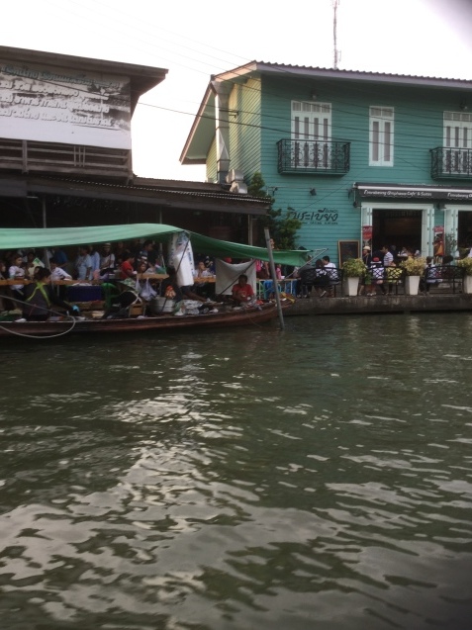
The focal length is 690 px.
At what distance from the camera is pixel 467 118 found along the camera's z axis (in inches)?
952

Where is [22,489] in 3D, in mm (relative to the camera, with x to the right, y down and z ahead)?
(-1662, 1354, 5340)

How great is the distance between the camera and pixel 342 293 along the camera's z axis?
19172mm

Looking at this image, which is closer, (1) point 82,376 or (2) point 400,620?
(2) point 400,620

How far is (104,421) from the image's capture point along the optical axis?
24.1ft

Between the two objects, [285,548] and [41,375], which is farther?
[41,375]

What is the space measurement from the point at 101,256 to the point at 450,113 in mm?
13613

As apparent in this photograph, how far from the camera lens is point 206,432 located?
6.88 m

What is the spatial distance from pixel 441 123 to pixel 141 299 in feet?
47.1

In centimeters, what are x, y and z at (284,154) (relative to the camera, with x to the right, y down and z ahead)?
(157, -518, 2217)

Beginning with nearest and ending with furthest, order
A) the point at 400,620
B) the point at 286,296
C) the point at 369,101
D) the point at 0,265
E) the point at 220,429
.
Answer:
the point at 400,620, the point at 220,429, the point at 0,265, the point at 286,296, the point at 369,101

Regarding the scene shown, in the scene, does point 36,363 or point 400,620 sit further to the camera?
point 36,363

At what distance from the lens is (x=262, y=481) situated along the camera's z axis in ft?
17.9

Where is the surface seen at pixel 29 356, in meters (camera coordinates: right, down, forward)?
(-3.49, 0.70, 11.58)

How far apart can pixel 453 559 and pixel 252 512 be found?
4.52 feet

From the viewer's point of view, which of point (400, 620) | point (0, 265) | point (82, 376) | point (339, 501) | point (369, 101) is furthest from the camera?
point (369, 101)

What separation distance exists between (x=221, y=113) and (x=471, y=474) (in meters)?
21.0

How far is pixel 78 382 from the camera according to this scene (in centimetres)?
948

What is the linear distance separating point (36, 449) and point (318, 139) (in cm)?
1821

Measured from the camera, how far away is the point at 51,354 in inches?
467

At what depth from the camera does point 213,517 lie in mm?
4742

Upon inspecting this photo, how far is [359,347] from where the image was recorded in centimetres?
1270

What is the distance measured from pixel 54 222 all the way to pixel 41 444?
1396cm
